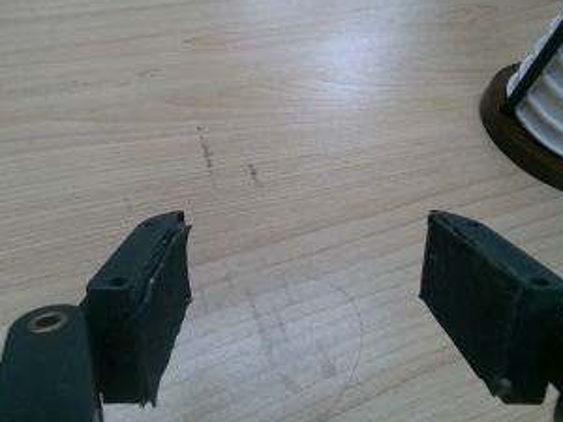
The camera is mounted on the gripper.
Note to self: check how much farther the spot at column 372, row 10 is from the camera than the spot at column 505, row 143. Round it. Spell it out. Eight centimetres.
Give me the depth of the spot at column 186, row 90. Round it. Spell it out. Twenty-four centimetres.
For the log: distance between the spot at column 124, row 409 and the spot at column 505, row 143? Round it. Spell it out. Twenty-four centimetres.
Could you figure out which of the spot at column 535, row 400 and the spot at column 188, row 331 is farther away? The spot at column 188, row 331.
